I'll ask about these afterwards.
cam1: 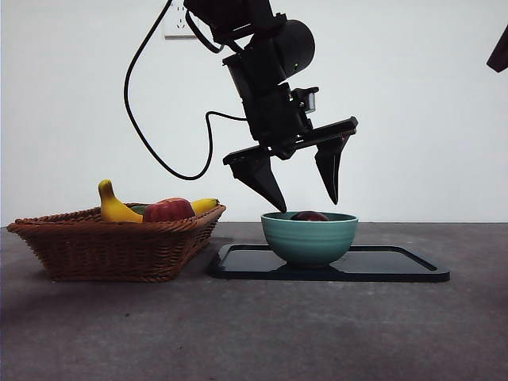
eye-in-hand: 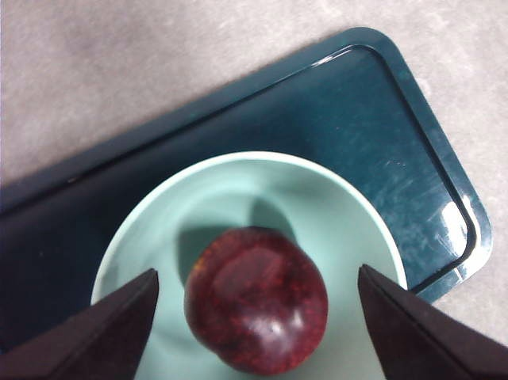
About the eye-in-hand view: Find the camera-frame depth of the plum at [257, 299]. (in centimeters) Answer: 13.6 cm
